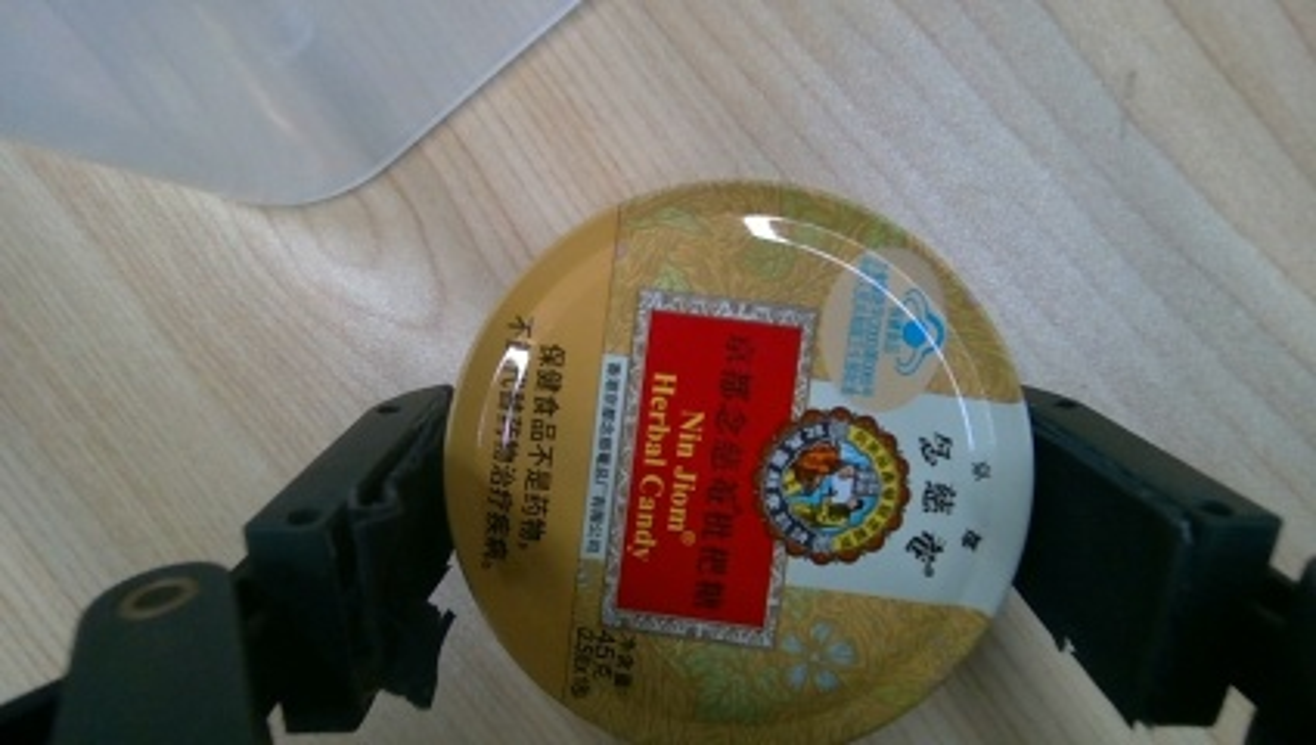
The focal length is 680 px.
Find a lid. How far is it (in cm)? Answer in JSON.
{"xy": [743, 445], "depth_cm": 6.9}
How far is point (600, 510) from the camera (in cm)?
7.0
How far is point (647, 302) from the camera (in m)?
0.069
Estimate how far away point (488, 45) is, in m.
0.101
